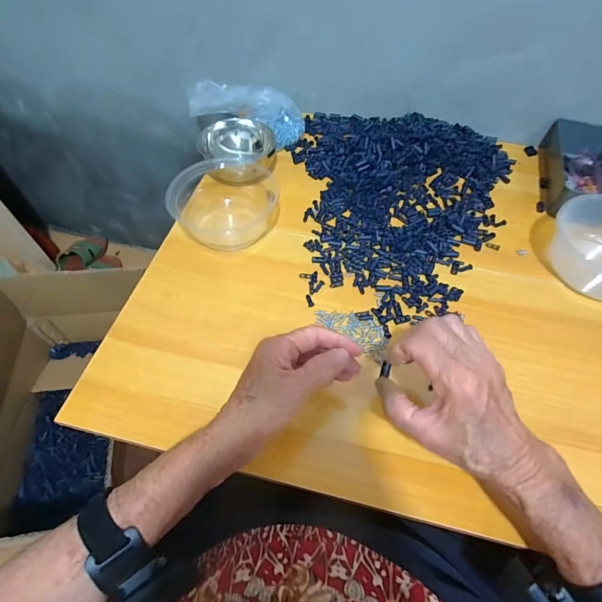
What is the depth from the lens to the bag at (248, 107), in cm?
61.6
